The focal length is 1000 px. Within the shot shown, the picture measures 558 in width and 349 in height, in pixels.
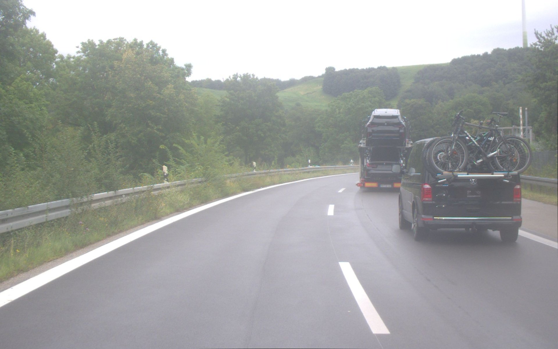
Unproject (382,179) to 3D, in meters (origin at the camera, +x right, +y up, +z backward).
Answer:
(4.63, -0.36, -43.86)

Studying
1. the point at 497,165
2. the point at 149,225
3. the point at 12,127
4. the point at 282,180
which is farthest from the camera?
the point at 282,180

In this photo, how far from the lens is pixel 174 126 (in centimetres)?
5527

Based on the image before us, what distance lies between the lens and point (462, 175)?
16.1 m

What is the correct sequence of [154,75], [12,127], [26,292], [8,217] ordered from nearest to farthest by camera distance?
[26,292]
[8,217]
[12,127]
[154,75]

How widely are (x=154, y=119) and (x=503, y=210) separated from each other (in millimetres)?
40582

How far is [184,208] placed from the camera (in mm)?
26928

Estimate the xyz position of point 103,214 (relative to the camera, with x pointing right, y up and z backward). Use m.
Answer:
(-3.21, -0.81, -18.45)

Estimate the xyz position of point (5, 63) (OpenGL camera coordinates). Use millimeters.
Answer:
(-11060, 4343, -40581)

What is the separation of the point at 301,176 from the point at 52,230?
160 feet

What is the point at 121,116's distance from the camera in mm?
61601

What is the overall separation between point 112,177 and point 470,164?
349 inches

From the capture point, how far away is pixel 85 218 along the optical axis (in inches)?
668

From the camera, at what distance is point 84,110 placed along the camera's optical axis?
212 feet

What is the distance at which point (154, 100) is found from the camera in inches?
2152

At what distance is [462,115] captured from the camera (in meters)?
16.4

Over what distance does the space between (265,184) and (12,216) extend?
33.0m

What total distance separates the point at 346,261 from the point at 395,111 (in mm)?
30070

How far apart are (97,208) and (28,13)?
75.0 feet

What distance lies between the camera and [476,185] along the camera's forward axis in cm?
1661

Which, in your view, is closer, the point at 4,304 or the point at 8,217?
the point at 4,304

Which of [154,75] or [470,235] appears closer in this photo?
[470,235]

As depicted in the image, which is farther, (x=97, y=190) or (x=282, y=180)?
(x=282, y=180)
